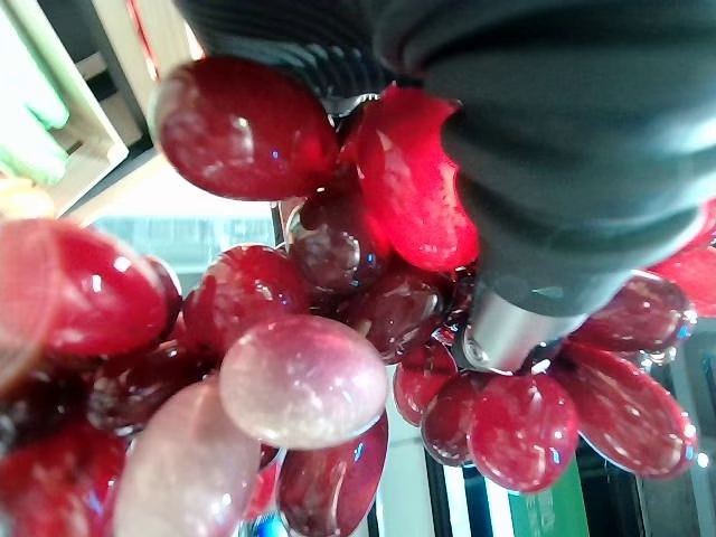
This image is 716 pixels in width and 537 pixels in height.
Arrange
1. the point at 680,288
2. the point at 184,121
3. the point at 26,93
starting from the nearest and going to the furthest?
the point at 184,121 → the point at 680,288 → the point at 26,93

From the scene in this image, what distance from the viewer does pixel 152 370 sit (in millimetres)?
84

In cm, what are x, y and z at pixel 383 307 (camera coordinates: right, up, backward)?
(0.5, -0.4, -8.8)

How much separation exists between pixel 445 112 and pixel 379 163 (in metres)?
0.016

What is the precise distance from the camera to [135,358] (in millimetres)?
84

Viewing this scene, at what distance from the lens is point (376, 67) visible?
0.068 meters

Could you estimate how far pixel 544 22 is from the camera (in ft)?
0.132

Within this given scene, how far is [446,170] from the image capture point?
0.229 ft

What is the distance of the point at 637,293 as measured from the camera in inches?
3.29

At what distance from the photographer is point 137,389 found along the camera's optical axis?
0.082m

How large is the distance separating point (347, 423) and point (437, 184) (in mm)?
53

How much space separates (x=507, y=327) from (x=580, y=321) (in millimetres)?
13

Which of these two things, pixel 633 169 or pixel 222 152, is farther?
pixel 222 152

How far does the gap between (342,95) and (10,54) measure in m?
0.573

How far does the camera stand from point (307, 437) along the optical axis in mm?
73

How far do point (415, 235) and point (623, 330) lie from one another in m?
0.057

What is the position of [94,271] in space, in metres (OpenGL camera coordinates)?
(-0.057, 0.004, -0.075)

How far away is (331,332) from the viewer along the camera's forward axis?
0.079m

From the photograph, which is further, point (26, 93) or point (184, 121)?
point (26, 93)

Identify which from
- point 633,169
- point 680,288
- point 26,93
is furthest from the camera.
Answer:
point 26,93

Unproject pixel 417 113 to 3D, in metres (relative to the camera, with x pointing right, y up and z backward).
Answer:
(0.011, 0.035, -0.070)

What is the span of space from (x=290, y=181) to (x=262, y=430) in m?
0.053

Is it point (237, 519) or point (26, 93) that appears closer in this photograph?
point (237, 519)
